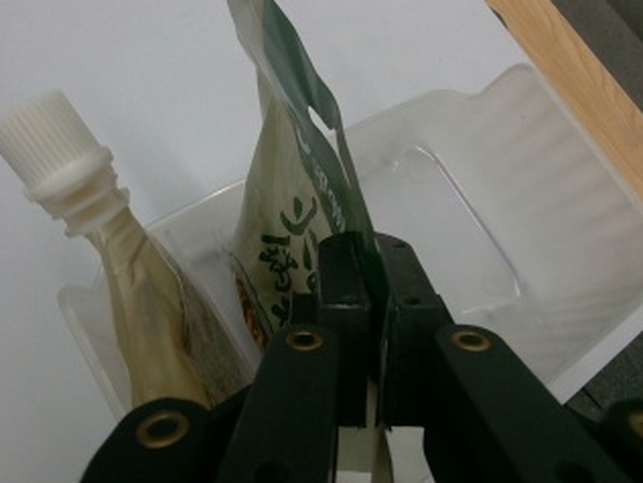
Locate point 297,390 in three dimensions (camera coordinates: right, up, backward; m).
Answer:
(-0.003, -0.021, -0.061)

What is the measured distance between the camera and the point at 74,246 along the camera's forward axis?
23.6 cm

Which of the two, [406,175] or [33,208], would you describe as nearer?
[33,208]

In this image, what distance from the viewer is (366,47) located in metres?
0.313

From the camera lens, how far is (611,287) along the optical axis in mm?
222

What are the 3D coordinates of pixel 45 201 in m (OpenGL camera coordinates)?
(-0.056, 0.008, -0.089)

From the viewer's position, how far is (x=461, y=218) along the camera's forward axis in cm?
28.9

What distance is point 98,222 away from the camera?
0.093 meters

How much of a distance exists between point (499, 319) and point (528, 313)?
0.062 feet

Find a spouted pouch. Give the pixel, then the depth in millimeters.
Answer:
(110,272), 97 millimeters

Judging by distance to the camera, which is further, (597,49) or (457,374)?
(597,49)

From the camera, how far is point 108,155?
9.6 centimetres

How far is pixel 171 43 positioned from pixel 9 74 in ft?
0.313

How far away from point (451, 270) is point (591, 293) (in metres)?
0.076

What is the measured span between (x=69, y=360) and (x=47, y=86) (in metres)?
0.161

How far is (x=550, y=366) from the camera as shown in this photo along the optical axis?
8.10 inches

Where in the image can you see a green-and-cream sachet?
[293,189]

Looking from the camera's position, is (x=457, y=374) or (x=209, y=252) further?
(x=209, y=252)

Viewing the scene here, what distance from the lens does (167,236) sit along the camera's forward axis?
0.246 m
